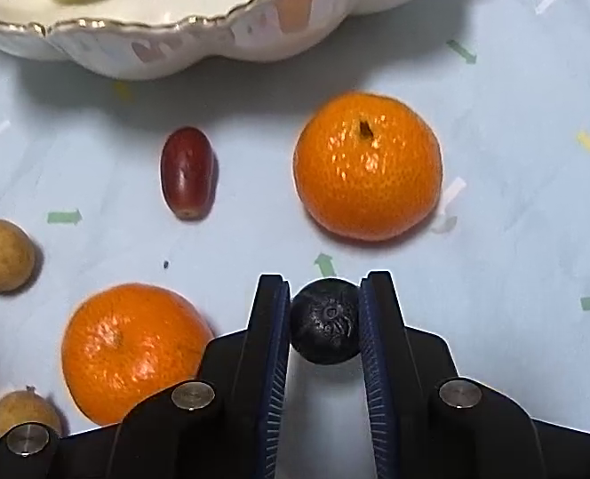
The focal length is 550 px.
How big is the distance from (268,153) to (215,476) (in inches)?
5.71

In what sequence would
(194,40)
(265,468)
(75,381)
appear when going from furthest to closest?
1. (194,40)
2. (75,381)
3. (265,468)

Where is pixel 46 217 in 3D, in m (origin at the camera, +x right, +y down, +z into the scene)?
(-0.095, -0.006, 0.195)

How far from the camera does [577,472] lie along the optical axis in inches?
2.49

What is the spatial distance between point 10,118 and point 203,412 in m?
0.20

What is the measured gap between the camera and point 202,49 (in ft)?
0.55

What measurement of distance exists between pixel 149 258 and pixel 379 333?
11.0 cm

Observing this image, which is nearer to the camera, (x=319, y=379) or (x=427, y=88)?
(x=319, y=379)

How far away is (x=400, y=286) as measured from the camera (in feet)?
0.56

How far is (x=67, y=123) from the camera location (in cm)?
21.3

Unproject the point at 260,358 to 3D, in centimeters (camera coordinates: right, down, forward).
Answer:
(-0.6, 2.0, 8.9)

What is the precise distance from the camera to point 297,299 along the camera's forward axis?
0.13 meters

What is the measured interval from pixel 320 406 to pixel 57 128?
0.501ft

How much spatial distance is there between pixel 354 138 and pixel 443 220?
4.5 centimetres

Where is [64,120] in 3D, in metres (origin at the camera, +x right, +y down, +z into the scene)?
(-0.098, -0.047, 0.214)

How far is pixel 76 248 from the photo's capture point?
189 millimetres

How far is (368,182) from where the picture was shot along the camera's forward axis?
156 millimetres

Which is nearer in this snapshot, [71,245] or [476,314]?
[476,314]

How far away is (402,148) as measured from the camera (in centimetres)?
15.5

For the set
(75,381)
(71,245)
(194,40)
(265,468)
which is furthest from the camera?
(71,245)

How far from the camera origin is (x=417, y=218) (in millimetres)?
165

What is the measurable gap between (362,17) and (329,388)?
0.15 meters

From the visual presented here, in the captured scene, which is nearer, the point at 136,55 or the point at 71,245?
the point at 136,55
